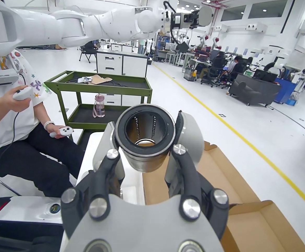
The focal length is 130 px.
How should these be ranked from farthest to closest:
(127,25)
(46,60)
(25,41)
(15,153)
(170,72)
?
(170,72), (46,60), (15,153), (127,25), (25,41)

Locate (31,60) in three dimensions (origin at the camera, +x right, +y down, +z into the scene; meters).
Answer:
(-3.569, -1.905, 3.301)

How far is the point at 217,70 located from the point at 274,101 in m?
1.96

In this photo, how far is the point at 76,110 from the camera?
3.726 ft

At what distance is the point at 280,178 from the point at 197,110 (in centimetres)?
156.2

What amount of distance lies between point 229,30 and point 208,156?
724.6 cm

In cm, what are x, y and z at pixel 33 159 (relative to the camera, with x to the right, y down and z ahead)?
(-59.6, 16.8, 59.0)

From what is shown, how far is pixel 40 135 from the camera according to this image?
26.54 inches

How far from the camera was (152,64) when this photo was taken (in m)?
5.34

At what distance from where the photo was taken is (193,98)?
289.0 cm

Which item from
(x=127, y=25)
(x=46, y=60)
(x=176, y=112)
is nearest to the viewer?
(x=127, y=25)

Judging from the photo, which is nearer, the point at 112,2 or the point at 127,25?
the point at 127,25

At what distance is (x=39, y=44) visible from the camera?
0.34 m

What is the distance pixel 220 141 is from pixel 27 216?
6.417ft

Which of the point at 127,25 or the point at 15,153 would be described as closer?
the point at 127,25

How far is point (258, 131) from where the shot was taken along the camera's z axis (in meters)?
2.10

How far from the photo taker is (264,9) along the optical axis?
403.9 centimetres

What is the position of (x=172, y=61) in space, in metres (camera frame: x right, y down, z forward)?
(0.914, -3.108, 5.848)

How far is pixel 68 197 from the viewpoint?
6.6 cm

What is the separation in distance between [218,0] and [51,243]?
8.45 meters

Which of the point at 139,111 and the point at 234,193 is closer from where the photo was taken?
the point at 139,111

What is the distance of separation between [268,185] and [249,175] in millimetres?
198

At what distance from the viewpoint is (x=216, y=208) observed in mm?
64
